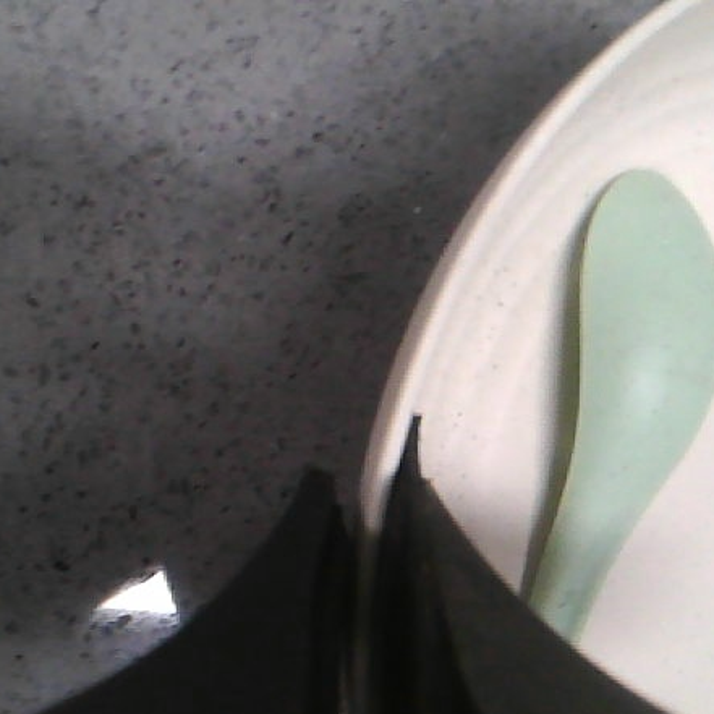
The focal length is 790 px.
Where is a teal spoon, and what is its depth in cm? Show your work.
Position in the image: (650, 279)
Opposite edges: (605, 575), (673, 186)
Span in the image = √((673 − 605)² + (575 − 186)²) = 395 px
Actual span ≈ 8.8 cm
Depth = focal length × actual span / span in the image = 790 × 8.8 / 395 = 17.6 cm
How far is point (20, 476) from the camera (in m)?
0.17
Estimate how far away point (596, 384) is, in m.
0.17
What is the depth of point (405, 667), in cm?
8.8
